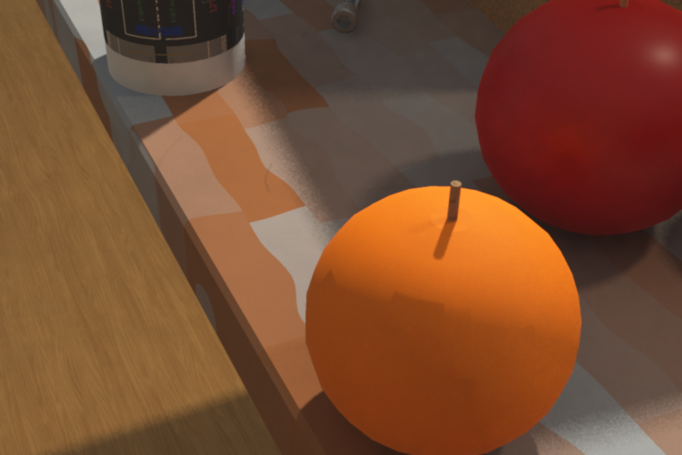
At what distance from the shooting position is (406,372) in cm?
21.9

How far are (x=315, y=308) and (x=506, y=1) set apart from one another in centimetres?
26.0

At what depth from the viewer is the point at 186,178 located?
358 millimetres

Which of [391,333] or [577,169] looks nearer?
[391,333]

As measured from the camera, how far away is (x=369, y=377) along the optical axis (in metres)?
0.224

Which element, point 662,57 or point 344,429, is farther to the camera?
point 662,57

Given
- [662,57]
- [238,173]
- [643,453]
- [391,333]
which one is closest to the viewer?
[391,333]

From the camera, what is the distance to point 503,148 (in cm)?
30.9

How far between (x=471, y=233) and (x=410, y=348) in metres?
0.031

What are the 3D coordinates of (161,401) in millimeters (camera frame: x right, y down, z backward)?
(-257, 248, -1395)

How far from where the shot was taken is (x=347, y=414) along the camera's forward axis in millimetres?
240

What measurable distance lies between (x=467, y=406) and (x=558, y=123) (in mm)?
107

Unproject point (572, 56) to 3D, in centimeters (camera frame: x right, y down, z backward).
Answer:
(6.9, -5.1, -29.1)

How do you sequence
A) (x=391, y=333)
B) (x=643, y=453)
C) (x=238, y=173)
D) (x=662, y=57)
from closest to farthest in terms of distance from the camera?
(x=391, y=333)
(x=643, y=453)
(x=662, y=57)
(x=238, y=173)

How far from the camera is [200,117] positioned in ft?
1.286

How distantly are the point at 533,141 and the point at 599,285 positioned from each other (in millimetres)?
53

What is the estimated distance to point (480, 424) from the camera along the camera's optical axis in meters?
0.225

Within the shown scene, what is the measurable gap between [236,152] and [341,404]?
15.7 cm

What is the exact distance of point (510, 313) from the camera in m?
0.219

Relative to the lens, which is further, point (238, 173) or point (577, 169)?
point (238, 173)

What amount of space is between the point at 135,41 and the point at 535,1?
17.3cm

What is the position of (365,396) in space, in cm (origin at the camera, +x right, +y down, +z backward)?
(0.6, 3.9, -22.7)

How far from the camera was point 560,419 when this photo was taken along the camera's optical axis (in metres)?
0.268
